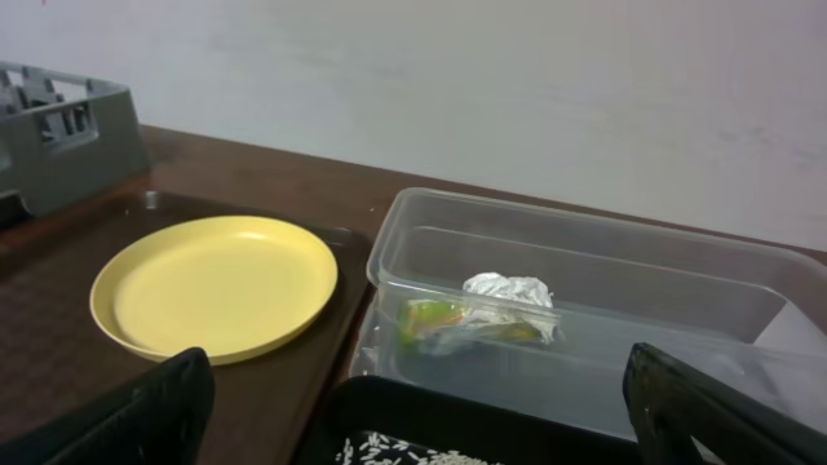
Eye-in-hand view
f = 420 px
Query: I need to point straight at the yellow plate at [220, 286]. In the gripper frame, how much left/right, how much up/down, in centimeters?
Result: Move 16.4 centimeters left and 12.1 centimeters down.
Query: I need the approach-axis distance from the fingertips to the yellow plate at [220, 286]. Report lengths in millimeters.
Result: 234 millimeters from the fingertips.
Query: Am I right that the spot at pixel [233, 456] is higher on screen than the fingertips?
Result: No.
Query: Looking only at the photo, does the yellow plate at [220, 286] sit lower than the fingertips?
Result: No.
